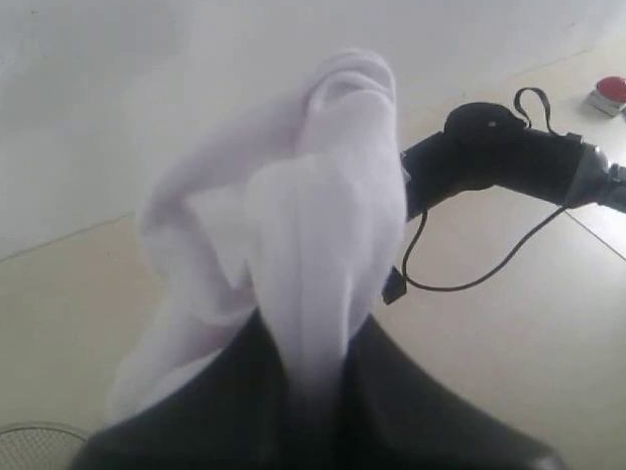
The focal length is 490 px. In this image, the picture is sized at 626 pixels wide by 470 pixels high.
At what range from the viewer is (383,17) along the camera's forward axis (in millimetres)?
734

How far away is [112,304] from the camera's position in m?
0.608

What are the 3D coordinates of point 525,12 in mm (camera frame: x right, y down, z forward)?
(434, -454, 1003)

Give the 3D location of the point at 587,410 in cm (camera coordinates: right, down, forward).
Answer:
(34.9, 22.3, 65.1)

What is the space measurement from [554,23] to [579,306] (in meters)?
0.708

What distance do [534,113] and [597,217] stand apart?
1.012ft

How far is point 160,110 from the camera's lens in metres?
0.599

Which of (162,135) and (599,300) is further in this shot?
(599,300)

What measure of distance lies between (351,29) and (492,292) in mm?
438

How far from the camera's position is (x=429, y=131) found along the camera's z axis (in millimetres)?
972

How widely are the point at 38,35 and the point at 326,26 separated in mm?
363

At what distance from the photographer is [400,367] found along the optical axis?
0.089 metres

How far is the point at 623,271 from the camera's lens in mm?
827

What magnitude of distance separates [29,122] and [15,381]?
27.2cm

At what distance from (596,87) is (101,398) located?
1230 millimetres

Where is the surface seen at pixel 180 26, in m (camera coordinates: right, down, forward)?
(-0.144, -0.227, 0.533)

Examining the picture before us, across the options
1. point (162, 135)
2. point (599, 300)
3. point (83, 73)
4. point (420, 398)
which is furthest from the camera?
point (599, 300)

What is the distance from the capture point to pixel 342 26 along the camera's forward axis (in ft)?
2.270

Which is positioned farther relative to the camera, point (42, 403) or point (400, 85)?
point (400, 85)

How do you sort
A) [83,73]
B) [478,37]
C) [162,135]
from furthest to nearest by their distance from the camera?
[478,37] > [162,135] > [83,73]

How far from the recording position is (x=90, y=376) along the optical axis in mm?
554

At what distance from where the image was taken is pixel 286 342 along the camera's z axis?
101 mm

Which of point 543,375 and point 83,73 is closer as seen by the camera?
point 83,73
